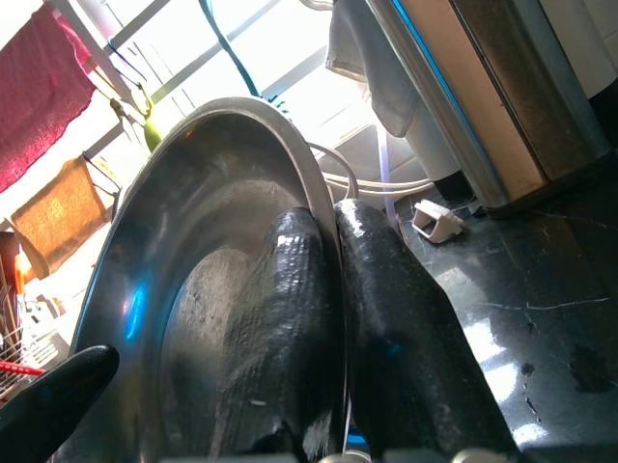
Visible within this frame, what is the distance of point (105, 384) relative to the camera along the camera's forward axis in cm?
18.3

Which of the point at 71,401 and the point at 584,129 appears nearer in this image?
the point at 71,401

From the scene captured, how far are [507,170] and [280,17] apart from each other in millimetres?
408

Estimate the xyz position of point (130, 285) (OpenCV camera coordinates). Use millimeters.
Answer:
(-104, 36, 222)

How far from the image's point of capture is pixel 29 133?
634 millimetres

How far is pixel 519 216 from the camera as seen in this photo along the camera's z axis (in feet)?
0.983

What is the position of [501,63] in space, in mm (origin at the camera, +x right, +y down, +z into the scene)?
(142, -120, 283)

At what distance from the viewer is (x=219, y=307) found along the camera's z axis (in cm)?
17.9

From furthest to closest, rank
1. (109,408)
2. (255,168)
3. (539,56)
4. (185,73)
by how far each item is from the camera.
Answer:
(185,73) > (539,56) > (109,408) > (255,168)

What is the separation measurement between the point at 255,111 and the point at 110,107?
21.57 inches

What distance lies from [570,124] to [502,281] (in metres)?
0.136

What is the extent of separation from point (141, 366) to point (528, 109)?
1.032ft

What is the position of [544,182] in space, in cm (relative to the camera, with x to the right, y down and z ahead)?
(18.3, -3.3, 29.8)

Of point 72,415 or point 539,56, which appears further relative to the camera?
point 539,56

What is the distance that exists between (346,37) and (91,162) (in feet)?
1.585

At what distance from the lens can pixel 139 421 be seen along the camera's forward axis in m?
0.194

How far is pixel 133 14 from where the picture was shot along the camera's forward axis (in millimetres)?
582

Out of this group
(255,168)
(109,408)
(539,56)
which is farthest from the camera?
(539,56)

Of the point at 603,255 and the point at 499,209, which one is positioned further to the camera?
the point at 499,209

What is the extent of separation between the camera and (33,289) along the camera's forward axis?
76.0 cm

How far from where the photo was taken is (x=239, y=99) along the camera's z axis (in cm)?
14.2

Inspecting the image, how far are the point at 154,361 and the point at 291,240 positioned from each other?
0.558 ft

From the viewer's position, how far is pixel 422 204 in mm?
396
